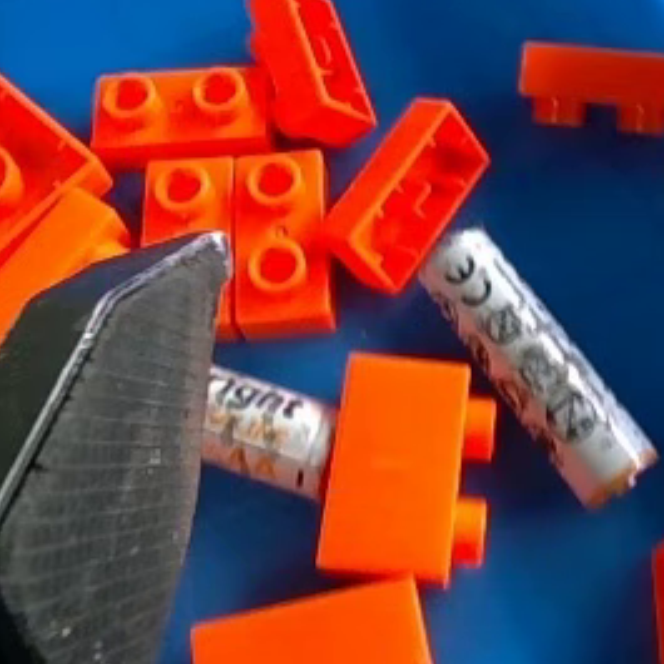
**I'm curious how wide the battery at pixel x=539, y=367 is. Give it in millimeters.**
Approx. 13mm

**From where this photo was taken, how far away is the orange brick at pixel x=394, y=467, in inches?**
Approx. 5in

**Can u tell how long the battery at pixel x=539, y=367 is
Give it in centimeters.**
Approx. 5cm

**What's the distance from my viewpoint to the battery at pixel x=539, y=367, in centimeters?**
Approx. 15cm

